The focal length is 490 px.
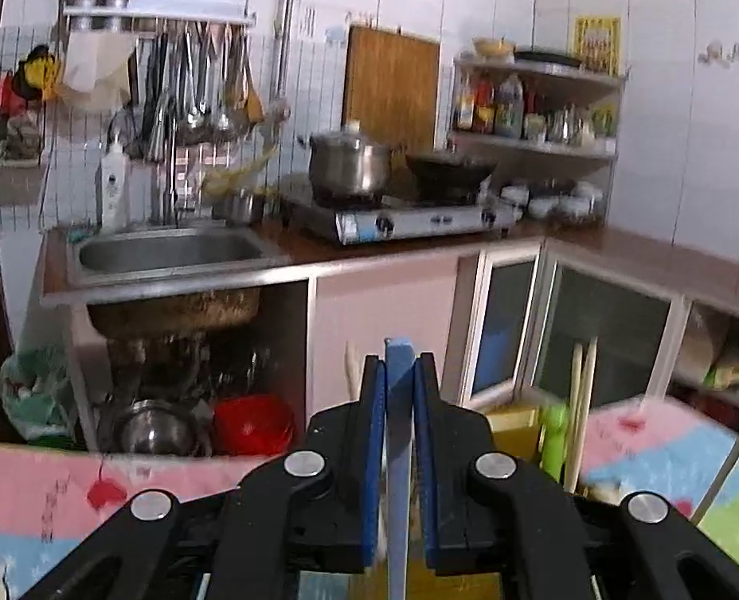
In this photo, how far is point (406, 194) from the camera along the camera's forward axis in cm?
167.7

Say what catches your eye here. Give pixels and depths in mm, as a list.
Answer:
- gas stove [406, 215]: 1343 mm
- yellow box [511, 429]: 305 mm
- green holder [553, 434]: 306 mm
- sink [171, 253]: 1151 mm

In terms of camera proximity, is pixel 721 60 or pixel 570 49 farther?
pixel 570 49

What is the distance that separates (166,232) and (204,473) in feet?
3.242

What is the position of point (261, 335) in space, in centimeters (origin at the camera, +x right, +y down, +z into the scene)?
(-31.5, 10.6, 141.7)

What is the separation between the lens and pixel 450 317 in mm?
1569

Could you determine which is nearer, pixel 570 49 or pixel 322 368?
pixel 322 368

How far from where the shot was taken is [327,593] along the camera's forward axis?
325mm

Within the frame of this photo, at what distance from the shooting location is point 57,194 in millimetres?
1211

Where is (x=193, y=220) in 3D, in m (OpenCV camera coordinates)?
(-0.532, -0.230, 1.408)

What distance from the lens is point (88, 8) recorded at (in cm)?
98.9

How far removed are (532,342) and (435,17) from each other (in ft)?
4.417

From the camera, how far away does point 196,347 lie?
1349 millimetres

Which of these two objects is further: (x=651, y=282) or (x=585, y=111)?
(x=585, y=111)

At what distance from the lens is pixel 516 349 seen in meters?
1.758

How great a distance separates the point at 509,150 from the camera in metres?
2.128

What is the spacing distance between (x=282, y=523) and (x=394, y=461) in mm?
54

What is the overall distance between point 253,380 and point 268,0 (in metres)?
1.220
